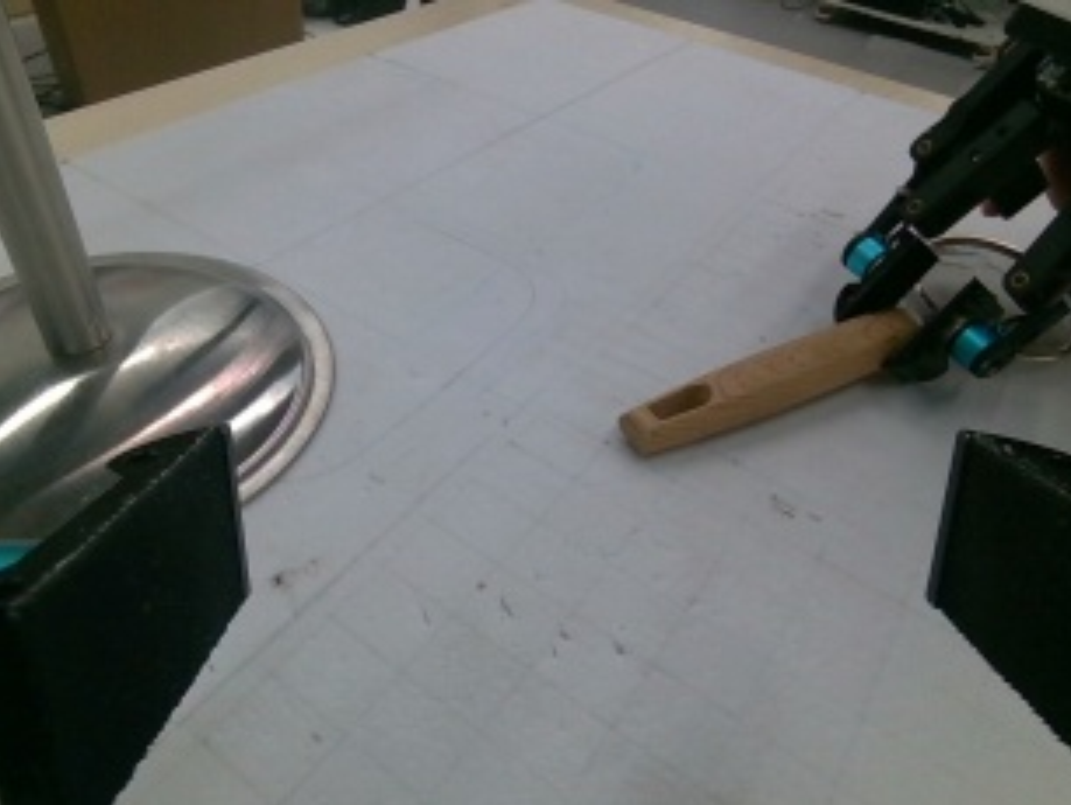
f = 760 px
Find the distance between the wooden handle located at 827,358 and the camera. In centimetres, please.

25.5 cm

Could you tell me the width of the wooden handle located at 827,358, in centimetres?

2.0 cm

